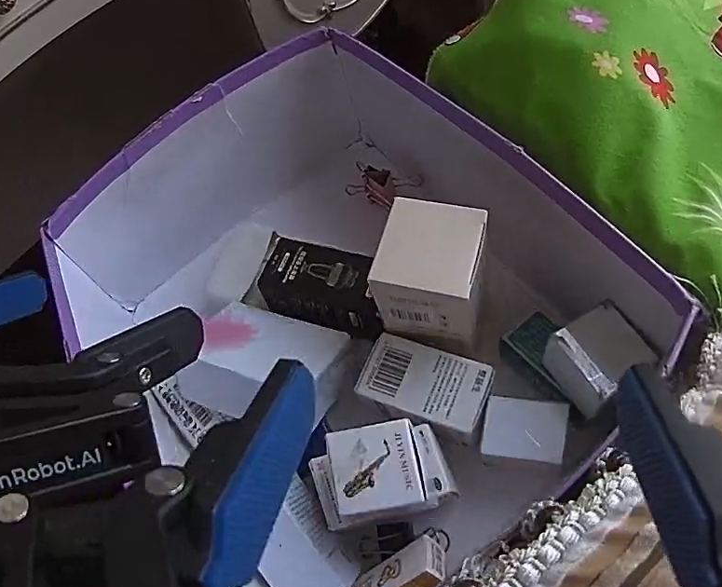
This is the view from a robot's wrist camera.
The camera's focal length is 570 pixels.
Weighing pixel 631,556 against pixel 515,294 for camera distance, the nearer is pixel 631,556.
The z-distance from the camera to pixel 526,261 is 32 centimeters.
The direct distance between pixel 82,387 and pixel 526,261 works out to 26 centimeters.
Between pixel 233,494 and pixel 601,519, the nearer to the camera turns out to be pixel 233,494.
